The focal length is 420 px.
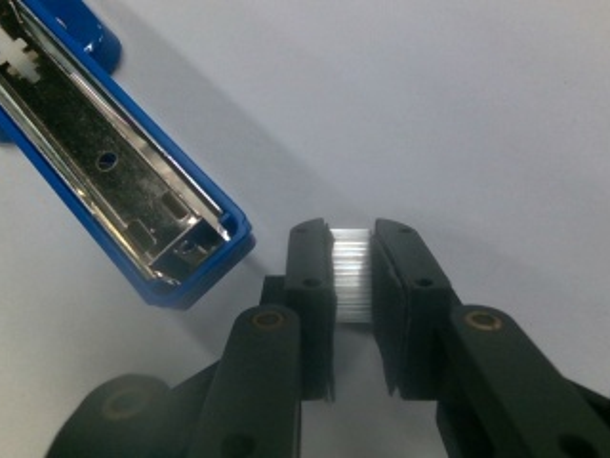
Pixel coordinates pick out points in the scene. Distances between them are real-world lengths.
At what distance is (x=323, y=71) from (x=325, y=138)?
0.075 feet

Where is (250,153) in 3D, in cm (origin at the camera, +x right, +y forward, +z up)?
(-1.6, 12.4, 2.2)

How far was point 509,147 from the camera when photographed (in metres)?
0.119

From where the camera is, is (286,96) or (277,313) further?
(286,96)

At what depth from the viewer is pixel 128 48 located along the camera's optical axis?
5.36 inches

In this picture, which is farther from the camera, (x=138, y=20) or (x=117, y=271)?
(x=138, y=20)

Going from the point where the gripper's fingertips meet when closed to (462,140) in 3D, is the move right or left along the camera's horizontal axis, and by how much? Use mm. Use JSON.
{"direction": "right", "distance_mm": 35}

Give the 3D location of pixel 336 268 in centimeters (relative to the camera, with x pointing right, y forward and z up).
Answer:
(0.7, 9.0, -0.8)

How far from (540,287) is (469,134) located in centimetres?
4.7

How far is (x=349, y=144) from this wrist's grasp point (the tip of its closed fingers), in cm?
3.3

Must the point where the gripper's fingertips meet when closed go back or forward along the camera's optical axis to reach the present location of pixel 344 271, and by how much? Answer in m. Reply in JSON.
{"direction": "back", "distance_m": 0.022}

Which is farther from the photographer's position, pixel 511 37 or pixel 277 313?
pixel 511 37

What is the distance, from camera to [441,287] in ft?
0.222

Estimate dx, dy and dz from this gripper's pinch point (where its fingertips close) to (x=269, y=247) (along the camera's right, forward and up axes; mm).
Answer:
(-21, 4, 1)

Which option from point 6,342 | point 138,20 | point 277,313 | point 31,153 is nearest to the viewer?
point 277,313

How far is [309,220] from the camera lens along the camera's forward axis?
0.378ft

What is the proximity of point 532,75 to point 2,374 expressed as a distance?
17.4 centimetres

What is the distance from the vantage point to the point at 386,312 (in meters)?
0.079

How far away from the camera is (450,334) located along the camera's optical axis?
0.065 meters

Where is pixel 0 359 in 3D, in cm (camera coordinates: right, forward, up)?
(-8.3, 11.3, -3.6)

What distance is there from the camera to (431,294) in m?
0.067

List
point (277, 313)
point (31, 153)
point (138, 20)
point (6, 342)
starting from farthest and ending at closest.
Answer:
point (138, 20), point (6, 342), point (31, 153), point (277, 313)

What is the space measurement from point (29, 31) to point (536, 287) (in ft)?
0.469

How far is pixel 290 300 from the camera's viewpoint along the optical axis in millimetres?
70

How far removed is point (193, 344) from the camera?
11.1 centimetres

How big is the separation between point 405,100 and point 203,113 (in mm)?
62

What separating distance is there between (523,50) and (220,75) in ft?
0.312
